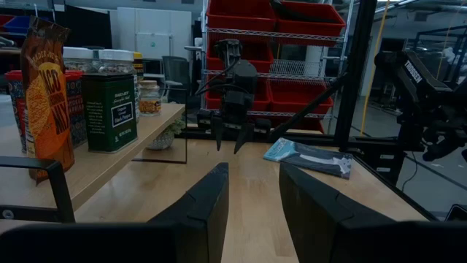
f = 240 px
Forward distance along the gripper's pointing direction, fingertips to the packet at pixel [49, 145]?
Approximately 7.7cm.

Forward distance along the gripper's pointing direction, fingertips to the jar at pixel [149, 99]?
Approximately 30.2cm.

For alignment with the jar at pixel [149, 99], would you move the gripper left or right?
It's left for the jar at pixel [149, 99].

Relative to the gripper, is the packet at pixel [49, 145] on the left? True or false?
True.

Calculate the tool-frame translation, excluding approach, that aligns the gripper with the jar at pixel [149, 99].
Move the gripper 15.8cm left and 2.7cm down.

